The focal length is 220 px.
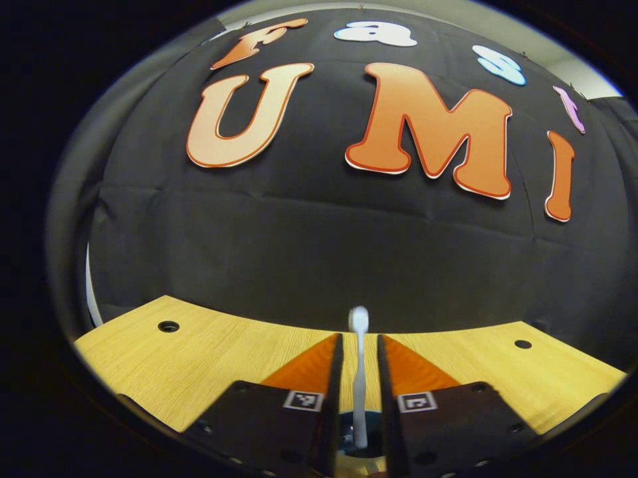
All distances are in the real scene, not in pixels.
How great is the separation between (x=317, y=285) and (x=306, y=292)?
0.031 m

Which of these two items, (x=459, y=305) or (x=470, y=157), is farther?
(x=459, y=305)

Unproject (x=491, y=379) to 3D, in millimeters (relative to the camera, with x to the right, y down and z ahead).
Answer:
(288, 293, 200)

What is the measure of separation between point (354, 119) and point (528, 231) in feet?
1.653

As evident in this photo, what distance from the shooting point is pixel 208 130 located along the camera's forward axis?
1.258ft

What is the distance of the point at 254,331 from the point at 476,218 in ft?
1.803

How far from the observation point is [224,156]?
1.269 ft

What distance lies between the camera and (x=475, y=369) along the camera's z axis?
0.802 feet

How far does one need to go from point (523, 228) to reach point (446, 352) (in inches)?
14.99

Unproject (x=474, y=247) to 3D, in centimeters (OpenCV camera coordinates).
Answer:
(32.2, 1.9, 35.9)

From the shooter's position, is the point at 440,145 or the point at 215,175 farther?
the point at 215,175

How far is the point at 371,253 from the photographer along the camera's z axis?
1.277ft

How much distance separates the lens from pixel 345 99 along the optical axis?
340mm

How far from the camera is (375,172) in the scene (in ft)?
1.186

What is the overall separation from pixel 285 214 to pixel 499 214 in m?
0.453

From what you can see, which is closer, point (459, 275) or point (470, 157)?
point (470, 157)

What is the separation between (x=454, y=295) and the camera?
0.382 metres

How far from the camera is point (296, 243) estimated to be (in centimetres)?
40.1

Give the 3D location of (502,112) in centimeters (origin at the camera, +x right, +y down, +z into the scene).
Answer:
(40.6, -35.8, 26.9)

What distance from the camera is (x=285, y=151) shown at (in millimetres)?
375

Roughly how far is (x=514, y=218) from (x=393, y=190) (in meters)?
0.307
